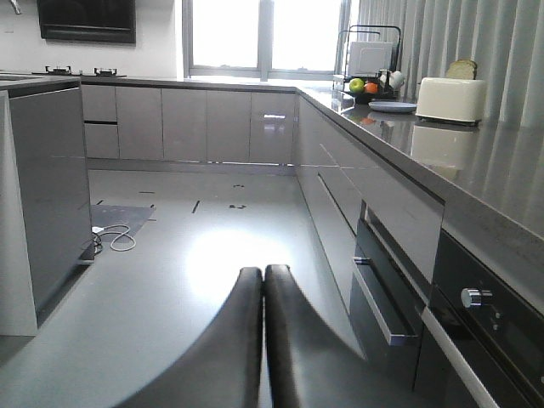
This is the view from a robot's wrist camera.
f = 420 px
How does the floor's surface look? smooth, grey and shiny
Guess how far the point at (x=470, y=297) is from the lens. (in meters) 0.68 m.
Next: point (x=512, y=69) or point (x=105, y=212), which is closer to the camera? Point (x=512, y=69).
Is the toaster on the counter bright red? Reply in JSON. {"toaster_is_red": false, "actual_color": "cream white"}
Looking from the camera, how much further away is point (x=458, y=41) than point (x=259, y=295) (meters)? 1.94 m.
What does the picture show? A kitchen with grey cabinets, a long counter holding a toaster and fruit, a shiny grey floor and a bright window at the back.
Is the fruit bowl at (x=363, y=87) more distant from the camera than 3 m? No.
